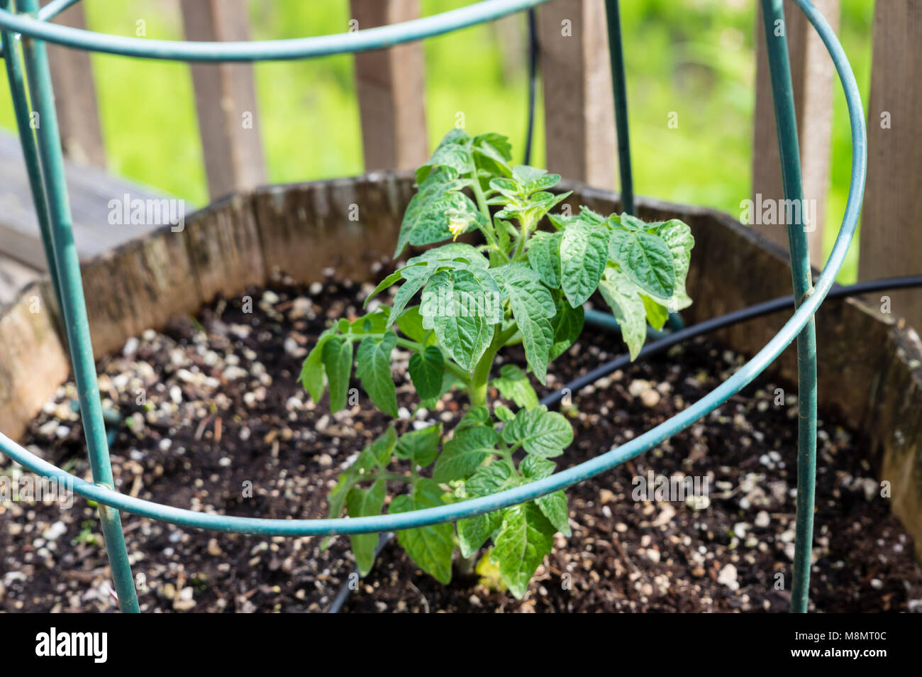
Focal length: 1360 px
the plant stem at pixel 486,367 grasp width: 7 millimeters
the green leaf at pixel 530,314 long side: 50 millimeters
